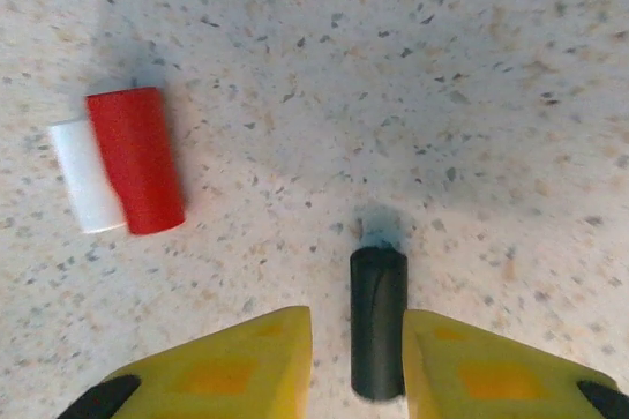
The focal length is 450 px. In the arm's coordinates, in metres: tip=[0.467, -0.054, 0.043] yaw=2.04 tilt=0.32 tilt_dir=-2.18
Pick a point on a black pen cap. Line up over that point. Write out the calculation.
Black pen cap: at (379, 319)
Going straight down, the gripper lands at: (369, 289)
Gap right in the picture ≈ 0.003 m
Gap up in the picture ≈ -0.008 m
Picture right, in the arm's axes = (cos(yaw), sin(yaw)) = (cos(2.04), sin(2.04)) = (-0.452, 0.892)
Picture up, in the arm's axes = (-sin(yaw), cos(yaw)) = (-0.892, -0.452)
Move = gap right * picture right + gap up * picture up = 0.003 * (-0.452, 0.892) + (-0.008) * (-0.892, -0.452) = (0.006, 0.006) m
Goal = tip + move = (0.467, -0.054) + (0.006, 0.006) = (0.473, -0.048) m
Distance to move = sqrt(0.006^2 + 0.006^2) = 0.008 m
Lined up to begin with (within 0.02 m)? 0.008 < 0.02, so yes
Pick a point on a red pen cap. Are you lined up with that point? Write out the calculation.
Red pen cap: at (136, 159)
Going straight down, the gripper lands at: (369, 289)
Gap right in the picture ≈ -0.060 m
Gap up in the picture ≈ 0.032 m
Picture right, in the arm's axes = (cos(yaw), sin(yaw)) = (cos(2.04), sin(2.04)) = (-0.452, 0.892)
Picture up, in the arm's axes = (-sin(yaw), cos(yaw)) = (-0.892, -0.452)
Move = gap right * picture right + gap up * picture up = -0.060 * (-0.452, 0.892) + 0.032 * (-0.892, -0.452) = (-0.001, -0.068) m
Goal = tip + move = (0.467, -0.054) + (-0.001, -0.068) = (0.466, -0.122) m
Distance to move = sqrt((-0.001)^2 + (-0.068)^2) = 0.068 m
Lined up (within 0.02 m)? 0.068 >= 0.02, so no
